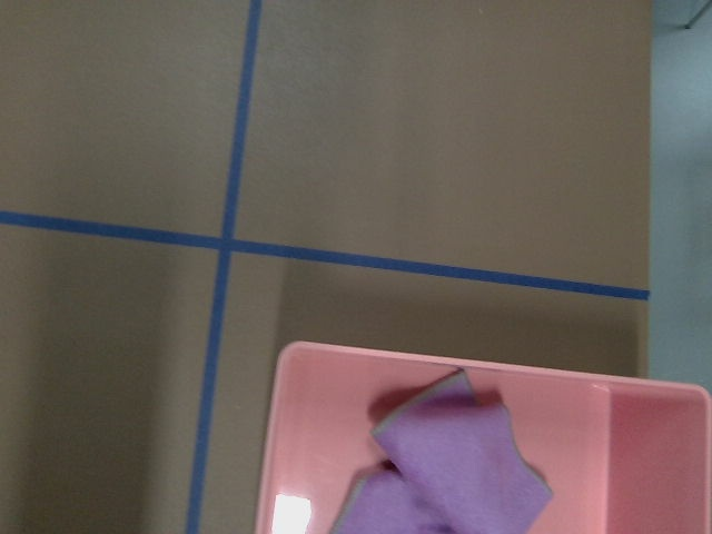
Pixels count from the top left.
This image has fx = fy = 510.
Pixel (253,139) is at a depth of 44.7 cm.
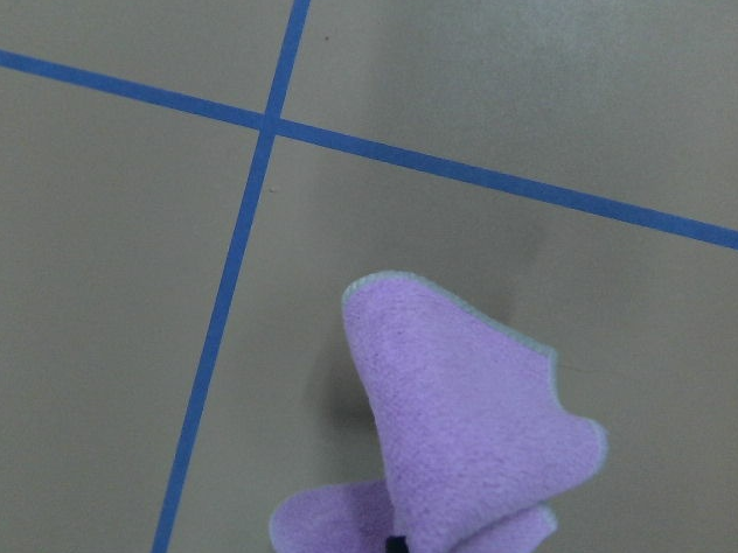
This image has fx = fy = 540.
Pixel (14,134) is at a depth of 34.8 cm.
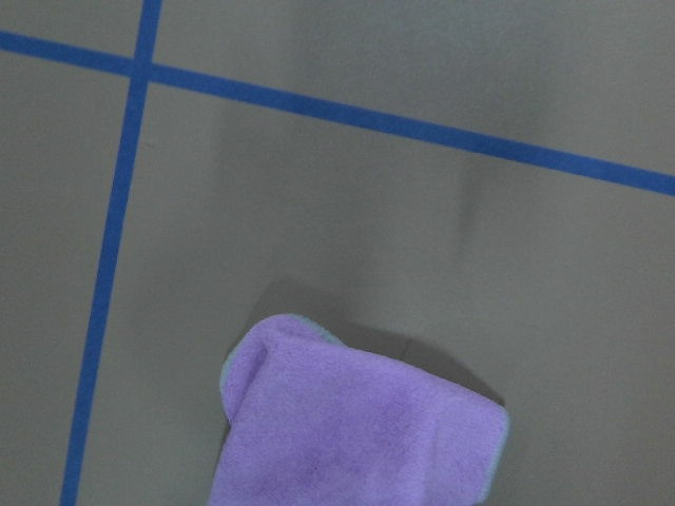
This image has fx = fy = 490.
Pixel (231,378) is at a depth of 26.7 cm.
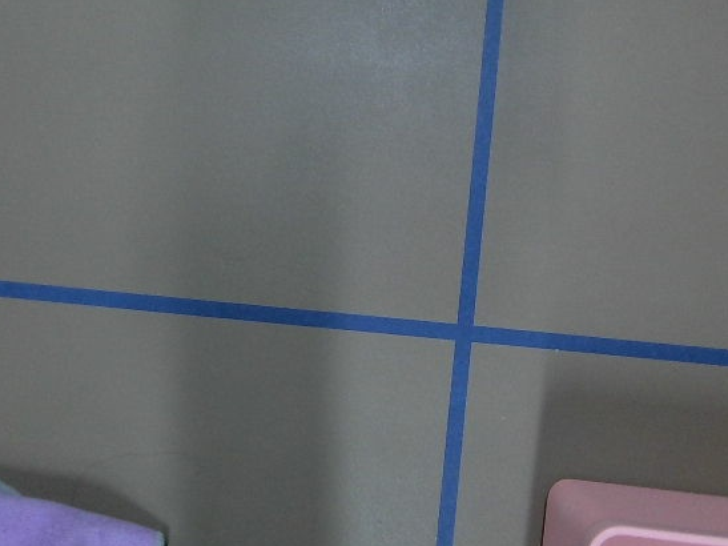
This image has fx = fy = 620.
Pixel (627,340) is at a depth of 37.3 cm.
